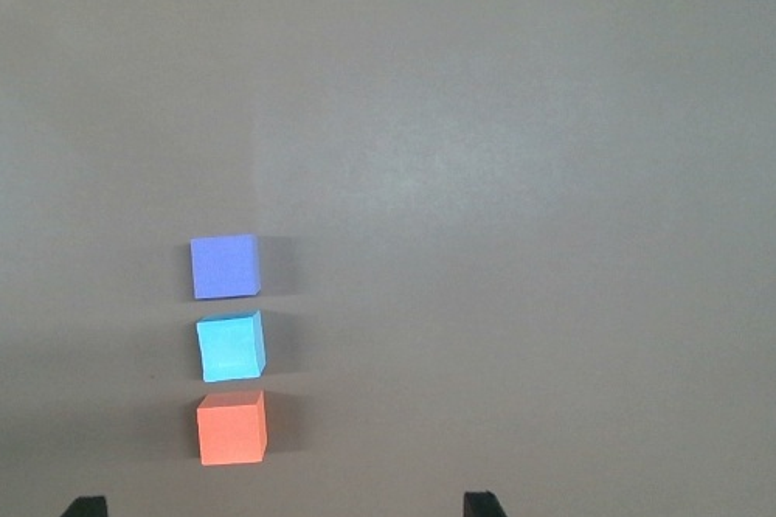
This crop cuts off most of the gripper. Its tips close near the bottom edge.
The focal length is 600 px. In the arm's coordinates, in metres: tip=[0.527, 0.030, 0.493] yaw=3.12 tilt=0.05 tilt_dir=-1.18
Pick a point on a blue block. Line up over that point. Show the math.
Blue block: at (232, 337)
Spot straight below the gripper: (321, 306)
Gap right in the picture ≈ -0.089 m
Gap up in the picture ≈ -0.024 m
Picture right, in the arm's axes = (cos(yaw), sin(yaw)) = (cos(3.12), sin(3.12)) = (-1.000, 0.022)
Picture up, in the arm's axes = (-sin(yaw), cos(yaw)) = (-0.022, -1.000)
Move = gap right × picture right + gap up × picture up = -0.089 × (-1.000, 0.022) + (-0.024) × (-0.022, -1.000) = (0.090, 0.022) m
Target = tip + move = (0.527, 0.030) + (0.090, 0.022) = (0.617, 0.052) m
Length of the move = √(0.090² + 0.022²) = 0.093 m
Lined up before the move (within 0.02 m)? 0.093 ≥ 0.02, so no
